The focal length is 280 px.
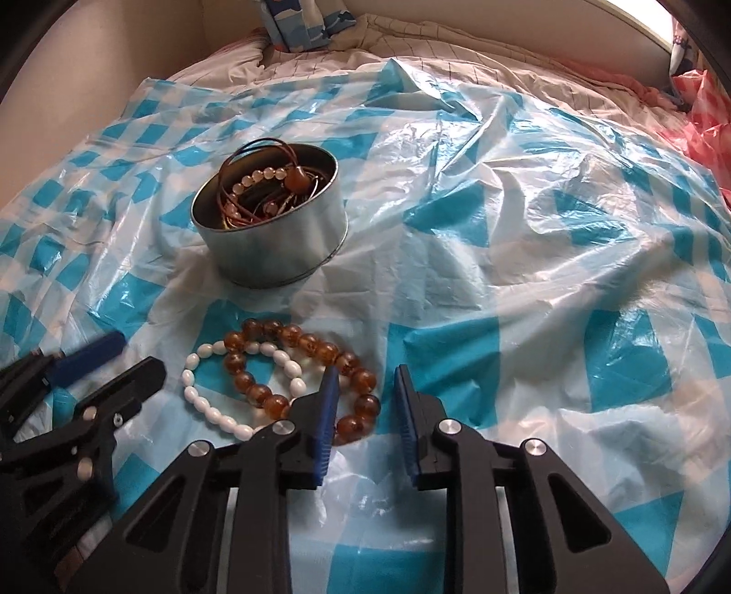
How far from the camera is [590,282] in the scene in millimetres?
113

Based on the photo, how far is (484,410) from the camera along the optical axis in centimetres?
10.5

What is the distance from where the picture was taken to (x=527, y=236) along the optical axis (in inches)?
5.74

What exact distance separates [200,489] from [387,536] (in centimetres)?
5.8

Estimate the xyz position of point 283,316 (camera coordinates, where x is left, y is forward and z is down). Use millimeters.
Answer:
(46, 149, 6)

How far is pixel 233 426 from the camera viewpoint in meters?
0.11

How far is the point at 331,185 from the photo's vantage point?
0.463 ft

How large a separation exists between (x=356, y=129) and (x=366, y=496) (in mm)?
322

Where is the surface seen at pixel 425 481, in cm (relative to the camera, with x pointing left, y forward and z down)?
(-1.5, 6.3, 4.6)

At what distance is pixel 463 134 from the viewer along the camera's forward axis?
0.24 m

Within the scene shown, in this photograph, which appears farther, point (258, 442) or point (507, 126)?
point (507, 126)

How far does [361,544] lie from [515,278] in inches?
5.58

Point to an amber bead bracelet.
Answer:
[301,347]

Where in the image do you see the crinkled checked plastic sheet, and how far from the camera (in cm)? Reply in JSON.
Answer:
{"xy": [525, 228], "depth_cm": 14.9}

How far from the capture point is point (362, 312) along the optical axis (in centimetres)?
13.4

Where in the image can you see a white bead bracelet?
[205,406]

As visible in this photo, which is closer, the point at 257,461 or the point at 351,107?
the point at 257,461

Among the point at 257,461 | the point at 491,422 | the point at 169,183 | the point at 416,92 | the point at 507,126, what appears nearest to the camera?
the point at 257,461

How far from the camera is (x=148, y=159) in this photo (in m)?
0.33

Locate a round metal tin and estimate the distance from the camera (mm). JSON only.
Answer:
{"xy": [270, 238], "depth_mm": 136}

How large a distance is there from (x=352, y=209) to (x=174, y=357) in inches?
6.15

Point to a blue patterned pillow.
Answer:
[301,18]
